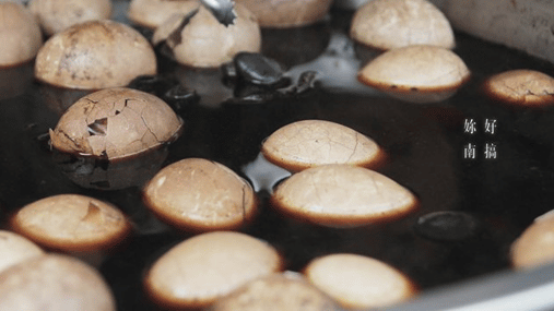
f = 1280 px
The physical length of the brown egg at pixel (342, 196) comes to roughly 2.1 inches.
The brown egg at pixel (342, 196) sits 18.8 inches from the camera.
